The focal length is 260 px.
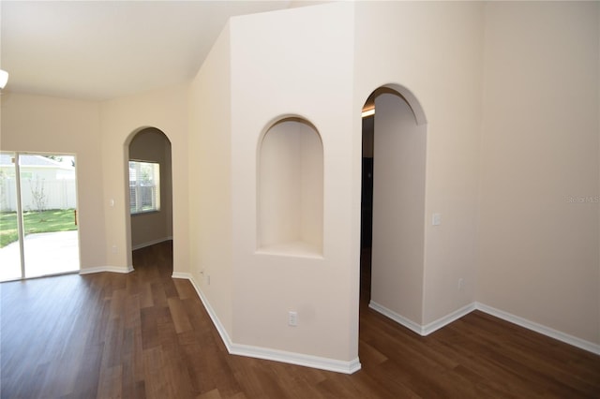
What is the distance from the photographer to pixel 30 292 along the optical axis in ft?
12.0

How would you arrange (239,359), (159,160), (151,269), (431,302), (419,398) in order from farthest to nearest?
(159,160) > (151,269) > (431,302) > (239,359) > (419,398)

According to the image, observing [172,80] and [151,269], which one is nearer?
[172,80]

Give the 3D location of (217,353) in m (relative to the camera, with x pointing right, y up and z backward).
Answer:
(-0.75, -1.39, -2.38)

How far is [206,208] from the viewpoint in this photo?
10.4 ft

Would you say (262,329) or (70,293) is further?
(70,293)

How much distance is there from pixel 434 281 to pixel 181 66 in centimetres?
392

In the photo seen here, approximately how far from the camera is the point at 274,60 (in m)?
2.14

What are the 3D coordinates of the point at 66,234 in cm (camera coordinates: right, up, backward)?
(-394, -59, -443)

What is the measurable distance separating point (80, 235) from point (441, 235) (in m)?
5.36

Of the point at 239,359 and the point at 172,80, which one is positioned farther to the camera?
the point at 172,80

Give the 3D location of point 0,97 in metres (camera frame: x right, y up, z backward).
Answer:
(-4.31, 1.46, -3.79)

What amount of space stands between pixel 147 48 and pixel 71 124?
2.46 meters

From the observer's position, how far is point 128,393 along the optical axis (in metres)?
1.93

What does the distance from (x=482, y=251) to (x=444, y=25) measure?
8.12 feet

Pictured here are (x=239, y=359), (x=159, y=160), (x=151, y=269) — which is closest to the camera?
(x=239, y=359)

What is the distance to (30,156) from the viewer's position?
4.07 m

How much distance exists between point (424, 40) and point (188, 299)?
13.1 feet

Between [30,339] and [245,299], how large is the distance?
2.21m

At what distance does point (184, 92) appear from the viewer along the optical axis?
405cm

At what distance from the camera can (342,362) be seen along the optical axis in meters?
2.14

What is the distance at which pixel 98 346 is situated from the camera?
8.15 feet

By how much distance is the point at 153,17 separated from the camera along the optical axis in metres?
2.38
